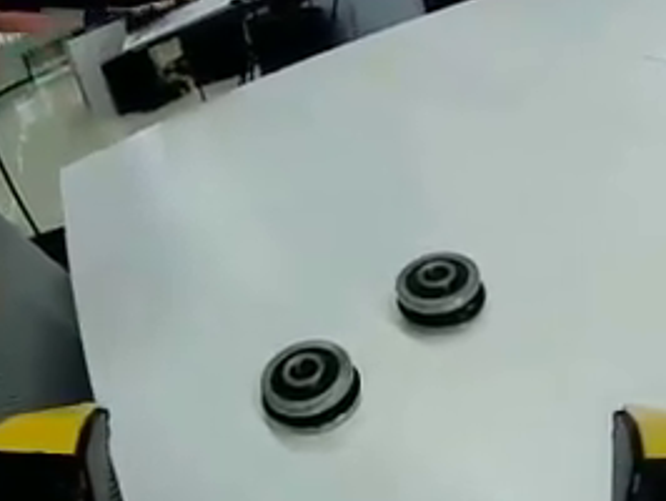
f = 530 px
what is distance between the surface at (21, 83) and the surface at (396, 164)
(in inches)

Around 206.8 inches.

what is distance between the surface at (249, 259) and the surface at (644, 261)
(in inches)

Around 9.5 inches.

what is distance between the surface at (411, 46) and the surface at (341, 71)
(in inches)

Around 4.4 inches.

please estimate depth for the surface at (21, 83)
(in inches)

Around 171.8 inches.

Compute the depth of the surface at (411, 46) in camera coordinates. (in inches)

Around 26.8 inches.

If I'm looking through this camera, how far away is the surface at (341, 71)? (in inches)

Around 25.8 inches.

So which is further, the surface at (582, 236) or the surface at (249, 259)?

The surface at (249, 259).

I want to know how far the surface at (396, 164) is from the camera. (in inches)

Around 15.9 inches.

